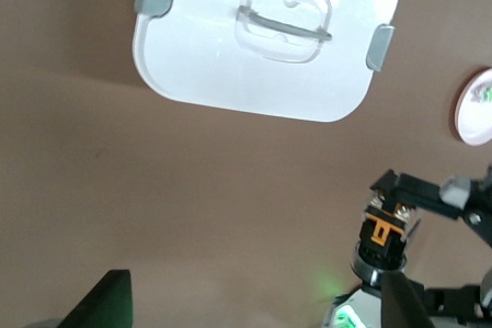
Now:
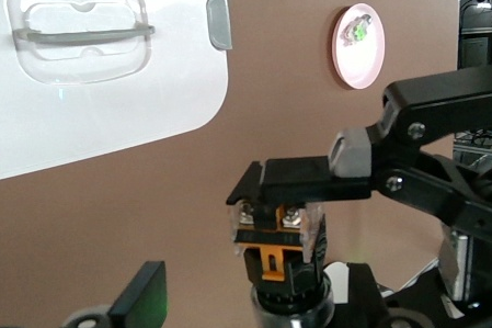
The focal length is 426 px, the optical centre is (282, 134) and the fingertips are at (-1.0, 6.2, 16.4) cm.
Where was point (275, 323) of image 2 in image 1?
[364, 267]
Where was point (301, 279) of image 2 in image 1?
[394, 249]
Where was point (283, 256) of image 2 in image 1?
[389, 231]
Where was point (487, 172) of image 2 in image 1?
out of view
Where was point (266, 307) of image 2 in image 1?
[362, 257]
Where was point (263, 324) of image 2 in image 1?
[355, 264]
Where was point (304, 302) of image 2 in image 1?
[386, 264]
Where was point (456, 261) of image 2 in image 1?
out of view
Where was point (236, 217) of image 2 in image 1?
[370, 198]
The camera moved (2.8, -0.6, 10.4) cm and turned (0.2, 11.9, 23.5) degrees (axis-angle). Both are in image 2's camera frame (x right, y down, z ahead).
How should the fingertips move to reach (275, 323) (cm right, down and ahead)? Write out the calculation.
Match in image 1: (364, 267)
Lens distortion: small
Corrected for the turn = (364, 267) rotated by (-0.2, -11.9, -23.5) degrees = (322, 240)
Shift in y = 240 - 323 = -83 px
Pixels from centre = 240 - 134 = 106 px
Depth = (focal length × move down - pixels from centre × move ahead) / shift = (426 × (-0.6) - 106 × 10.4) / (-83) = (-255.6 - 1102.4) / (-83) = -1358 / (-83) = 16.4 cm
Right of the camera = (x - centre x) × depth / focal length = (275 - 282) × 16.4 / 426 = -0.3 cm
Down from the camera = (y - centre y) × depth / focal length = (323 - 134) × 16.4 / 426 = 7.3 cm
Offset = (right, down, depth) - fingertips = (-0.3, 7.3, 16.4) - (-1.0, 6.2, 16.4) = (0.7, 1.1, 0.0) cm
Between the fingers? maybe
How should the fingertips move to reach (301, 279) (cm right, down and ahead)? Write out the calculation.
Match in image 1: (394, 249)
Lens distortion: small
Corrected for the turn = (394, 249) rotated by (-0.2, -11.9, -23.5) degrees = (340, 211)
Shift in y = 211 - 279 = -68 px
Pixels from centre = 211 - 134 = 77 px
Depth = (focal length × move down - pixels from centre × move ahead) / shift = (426 × (-0.6) - 77 × 10.4) / (-68) = (-255.6 - 800.8) / (-68) = -1056.4 / (-68) = 15.5 cm
Right of the camera = (x - centre x) × depth / focal length = (301 - 282) × 15.5 / 426 = 0.7 cm
Down from the camera = (y - centre y) × depth / focal length = (279 - 134) × 15.5 / 426 = 5.3 cm
Offset = (right, down, depth) - fingertips = (0.7, 5.3, 15.5) - (-1.0, 6.2, 16.4) = (1.7, -0.9, -0.9) cm
Between the fingers? yes
